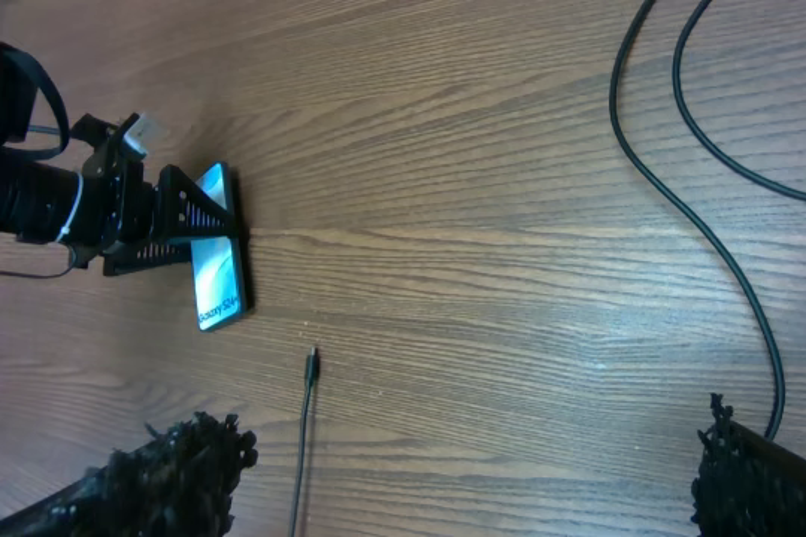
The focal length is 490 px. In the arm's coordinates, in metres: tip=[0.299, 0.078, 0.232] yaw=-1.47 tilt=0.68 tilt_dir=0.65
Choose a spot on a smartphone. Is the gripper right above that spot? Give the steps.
Smartphone: at (217, 275)
Where the gripper would land: (620, 367)
Offset right in the image ≈ -0.368 m
Offset up in the image ≈ 0.074 m
Image right, in the arm's axes = (cos(yaw), sin(yaw)) = (cos(-1.47), sin(-1.47)) = (0.101, -0.995)
Image up, in the arm's axes = (-sin(yaw), cos(yaw)) = (0.995, 0.101)
Move = offset right × image right + offset up × image up = -0.368 × (0.101, -0.995) + 0.074 × (0.995, 0.101) = (0.036, 0.374) m
New position = tip + move = (0.299, 0.078) + (0.036, 0.374) = (0.335, 0.452) m
Distance to move = √(0.036² + 0.374²) = 0.376 m
Lined up (within 0.02 m)? 0.376 ≥ 0.02, so no
